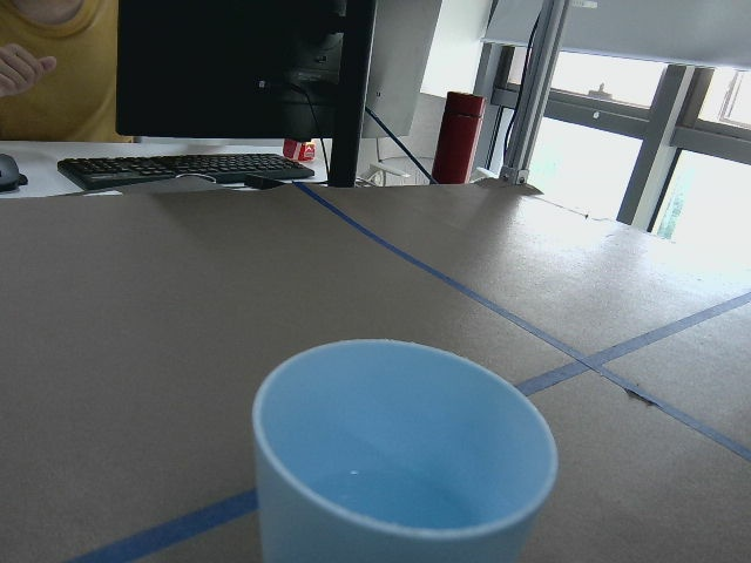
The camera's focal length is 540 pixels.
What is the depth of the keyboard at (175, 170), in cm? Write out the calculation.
True span ≈ 43.1 cm
Endpoints: (65, 175), (303, 166)
Apparent span = √((303 - 65)² + (175 - 166)²) = 238 px
Distance from the camera = focal length · true span / apparent span = 540 · 43.1 / 238 = 97.8 cm
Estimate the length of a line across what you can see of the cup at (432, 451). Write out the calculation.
True span ≈ 7.6 cm
Endpoints: (255, 451), (555, 451)
Apparent span = 555 - 255 = 300 px
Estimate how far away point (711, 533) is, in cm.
23.5
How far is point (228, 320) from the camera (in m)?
0.345
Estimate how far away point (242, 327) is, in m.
0.338
